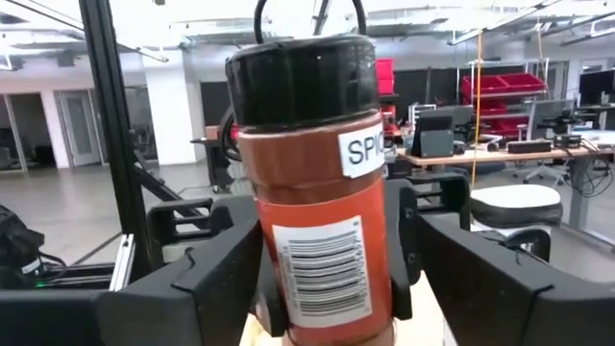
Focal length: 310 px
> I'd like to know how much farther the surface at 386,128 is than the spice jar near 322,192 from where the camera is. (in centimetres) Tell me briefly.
Estimated 209 cm.
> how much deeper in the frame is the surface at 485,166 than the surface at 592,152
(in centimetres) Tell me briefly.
Around 97 cm deeper.
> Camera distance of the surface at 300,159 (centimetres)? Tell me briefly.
8 cm, roughly.
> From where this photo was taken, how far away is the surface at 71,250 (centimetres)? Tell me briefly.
Depth: 252 cm.
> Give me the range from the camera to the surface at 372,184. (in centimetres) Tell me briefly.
I'd say 9 cm.
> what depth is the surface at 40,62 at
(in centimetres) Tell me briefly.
461 cm or so.
